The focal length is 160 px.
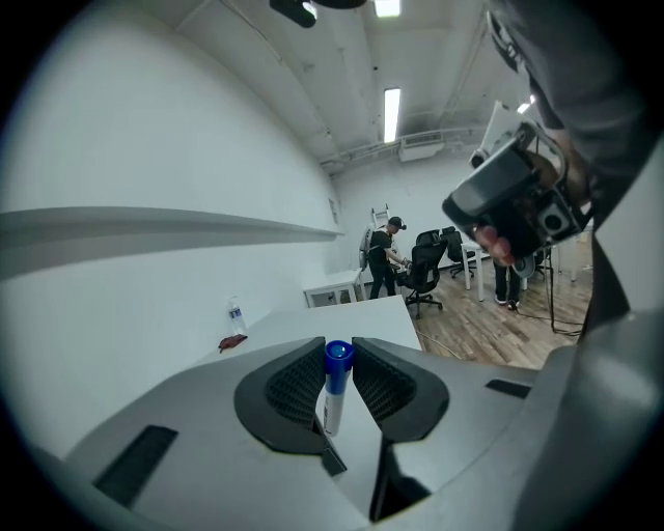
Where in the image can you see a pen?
(335, 390)

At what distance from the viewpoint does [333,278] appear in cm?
186.8

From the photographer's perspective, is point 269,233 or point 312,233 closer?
point 269,233

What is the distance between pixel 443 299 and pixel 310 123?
312.3cm

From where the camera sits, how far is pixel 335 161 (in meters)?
2.813

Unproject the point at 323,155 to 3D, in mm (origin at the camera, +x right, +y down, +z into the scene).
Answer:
(-192, -2051, 2593)

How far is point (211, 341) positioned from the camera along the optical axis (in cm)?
64.1

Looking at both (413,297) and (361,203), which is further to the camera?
(361,203)

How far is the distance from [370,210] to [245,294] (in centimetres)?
317.7

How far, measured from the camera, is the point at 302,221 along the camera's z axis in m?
1.621

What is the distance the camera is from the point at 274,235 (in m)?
1.345

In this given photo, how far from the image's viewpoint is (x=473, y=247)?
60.95 inches

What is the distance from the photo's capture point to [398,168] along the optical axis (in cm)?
309.7

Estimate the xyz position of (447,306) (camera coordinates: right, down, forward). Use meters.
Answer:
(1.487, 0.556, 1.737)

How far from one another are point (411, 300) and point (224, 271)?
2179mm

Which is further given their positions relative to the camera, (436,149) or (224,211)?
(436,149)

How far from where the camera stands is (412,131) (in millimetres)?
2320

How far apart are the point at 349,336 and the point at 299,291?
1048 millimetres
